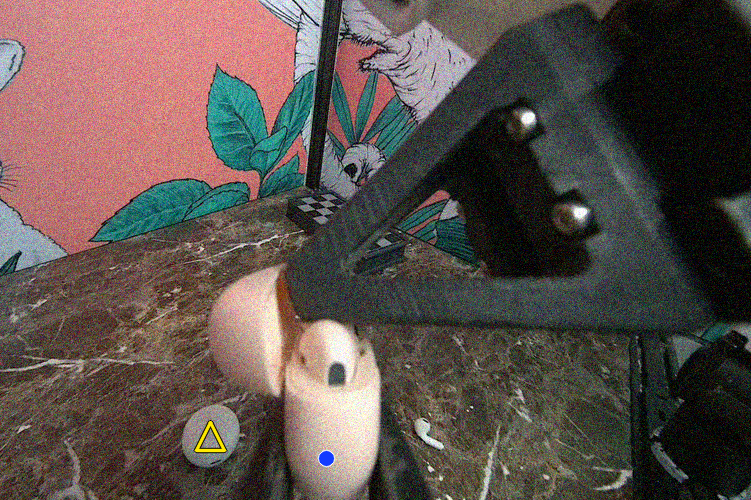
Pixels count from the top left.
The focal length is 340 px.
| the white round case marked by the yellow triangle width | 1.9 inches |
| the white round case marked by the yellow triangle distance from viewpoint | 12.0 inches |
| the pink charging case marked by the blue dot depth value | 2.6 inches |
